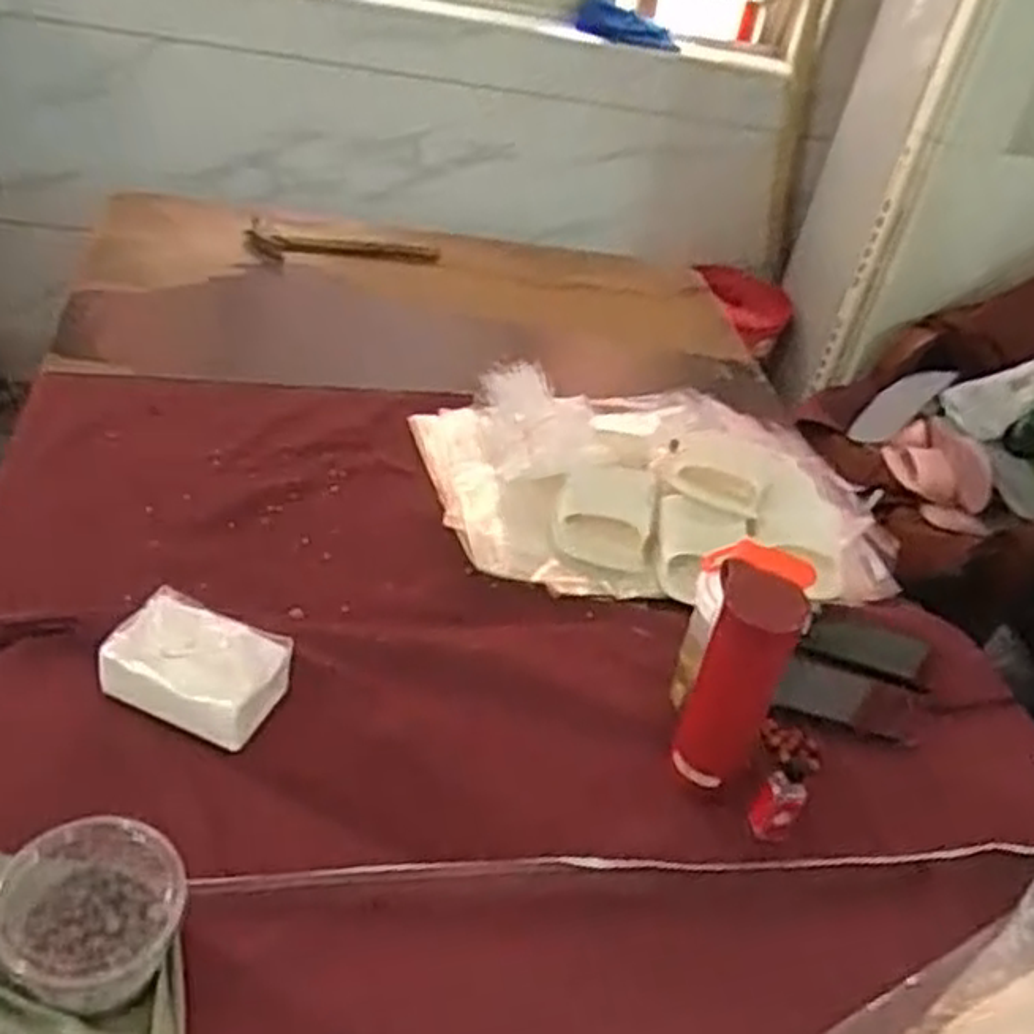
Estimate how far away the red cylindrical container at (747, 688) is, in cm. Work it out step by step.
Endpoints: (769, 572), (707, 788)
Actual span ~ 19.1 cm
Span in the image = sqrt((769 - 707)**2 + (788 - 572)**2) = 225 px
Focal length ~ 1070 px
Depth = focal length * actual span / span in the image = 1070 * 19.1 / 225 = 90.8 cm
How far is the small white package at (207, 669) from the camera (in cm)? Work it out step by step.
Endpoints: (114, 628), (279, 703)
Actual span ~ 15.3 cm
Span in the image = sqrt((279 - 114)**2 + (703 - 628)**2) = 181 px
Depth = focal length * actual span / span in the image = 1070 * 15.3 / 181 = 90.4 cm
